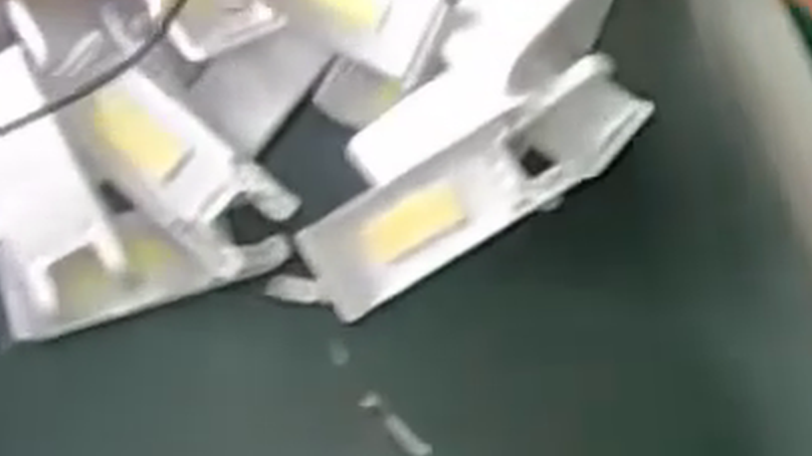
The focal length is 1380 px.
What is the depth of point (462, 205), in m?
0.527
